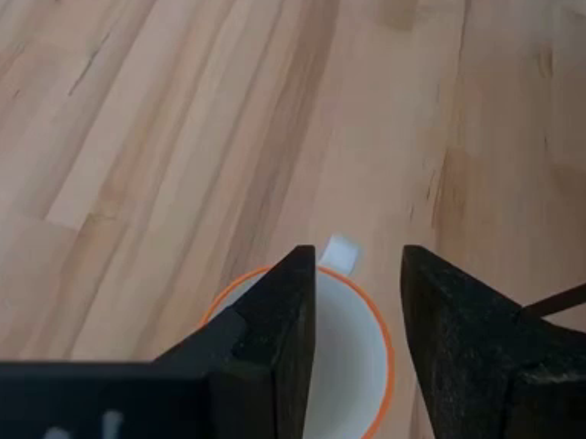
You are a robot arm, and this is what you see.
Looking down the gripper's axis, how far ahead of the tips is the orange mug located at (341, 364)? 0.082 m
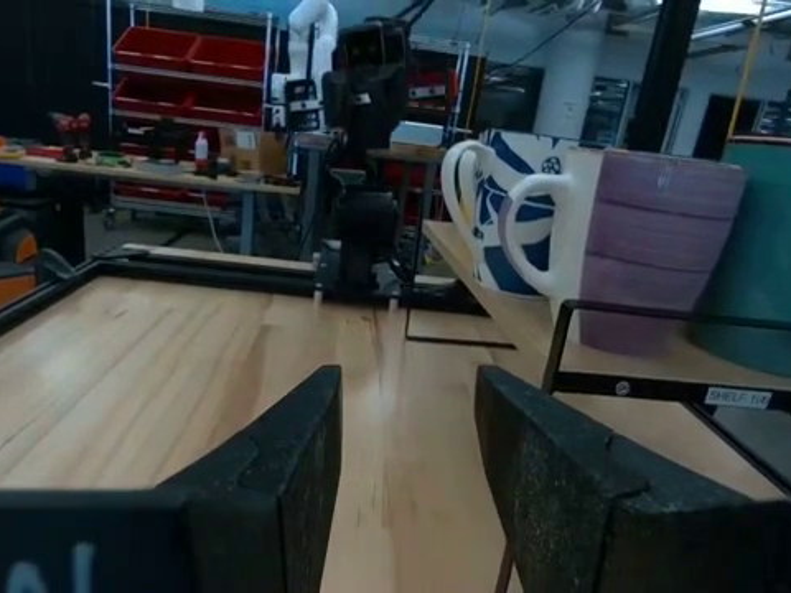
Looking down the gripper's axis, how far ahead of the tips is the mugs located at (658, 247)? 0.149 m
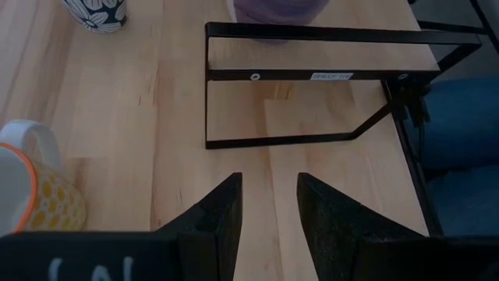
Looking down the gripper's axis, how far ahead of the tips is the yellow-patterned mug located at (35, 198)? 0.045 m
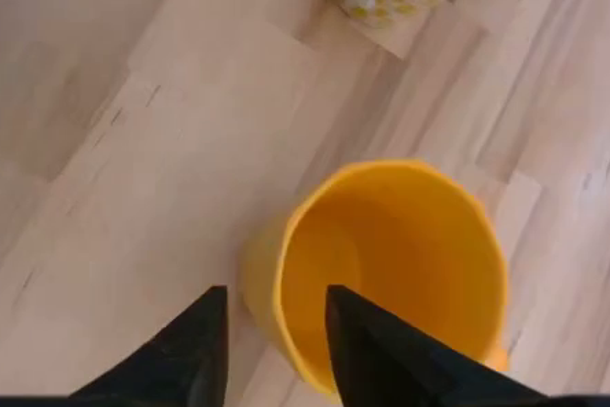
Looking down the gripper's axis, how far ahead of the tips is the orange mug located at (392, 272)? 0.106 m
